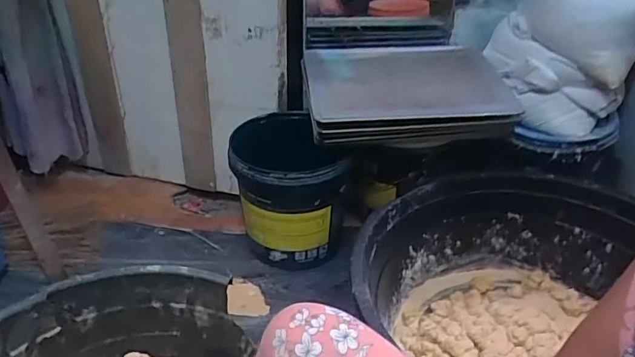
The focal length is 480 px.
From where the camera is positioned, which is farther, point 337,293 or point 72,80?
point 72,80

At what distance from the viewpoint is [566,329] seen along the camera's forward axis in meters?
1.00

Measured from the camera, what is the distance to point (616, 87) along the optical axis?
3.466 ft

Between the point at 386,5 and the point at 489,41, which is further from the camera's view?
the point at 386,5

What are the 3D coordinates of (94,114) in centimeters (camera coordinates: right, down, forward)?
(-71.0, -20.3, 151.9)

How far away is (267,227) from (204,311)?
279mm

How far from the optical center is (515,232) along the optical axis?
45.49 inches

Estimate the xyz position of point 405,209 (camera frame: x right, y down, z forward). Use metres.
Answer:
(0.192, 0.067, 1.048)

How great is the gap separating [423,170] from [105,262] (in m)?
0.85

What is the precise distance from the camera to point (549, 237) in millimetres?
1131

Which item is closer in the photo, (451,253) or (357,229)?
(451,253)

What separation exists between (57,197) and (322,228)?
880 mm

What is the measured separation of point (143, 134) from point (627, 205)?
1.31m

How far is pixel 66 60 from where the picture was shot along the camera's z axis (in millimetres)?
1431

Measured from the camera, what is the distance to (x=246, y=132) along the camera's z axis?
119.2 centimetres

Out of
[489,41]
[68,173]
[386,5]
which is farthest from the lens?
[386,5]

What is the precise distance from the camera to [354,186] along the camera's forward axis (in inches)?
47.25

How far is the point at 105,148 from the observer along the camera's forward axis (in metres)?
1.54

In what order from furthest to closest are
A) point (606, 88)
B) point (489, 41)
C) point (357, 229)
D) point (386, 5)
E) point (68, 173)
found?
point (386, 5)
point (68, 173)
point (357, 229)
point (489, 41)
point (606, 88)

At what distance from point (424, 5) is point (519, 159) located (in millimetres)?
907

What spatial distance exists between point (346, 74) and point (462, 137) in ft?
0.98

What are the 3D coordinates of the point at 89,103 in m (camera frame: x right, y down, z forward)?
(-0.722, -0.237, 1.513)

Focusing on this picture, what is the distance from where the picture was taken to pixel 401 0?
177.5 cm
